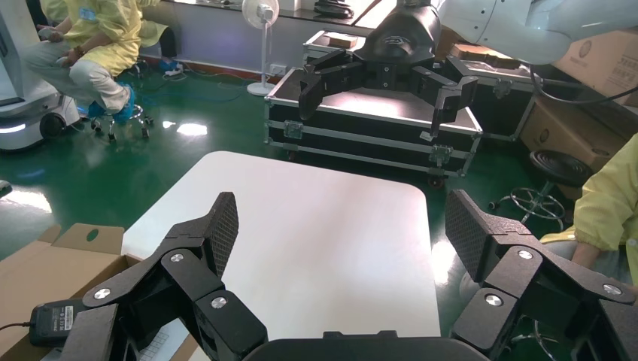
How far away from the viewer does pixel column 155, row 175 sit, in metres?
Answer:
It's about 1.749 m away.
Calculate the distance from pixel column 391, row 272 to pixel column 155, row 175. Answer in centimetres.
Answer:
Around 156.3 cm, point to point.
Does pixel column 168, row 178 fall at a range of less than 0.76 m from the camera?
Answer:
no
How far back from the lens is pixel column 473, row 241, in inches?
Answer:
Depth: 5.0 in.
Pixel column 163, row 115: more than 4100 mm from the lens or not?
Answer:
no
